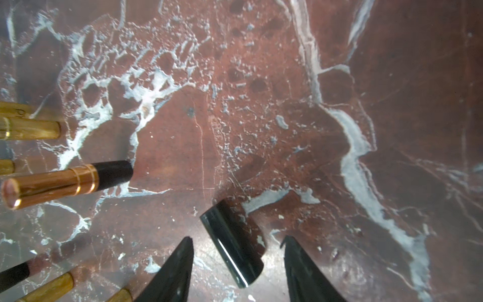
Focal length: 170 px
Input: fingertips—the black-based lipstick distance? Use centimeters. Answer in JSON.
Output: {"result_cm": 11.3}
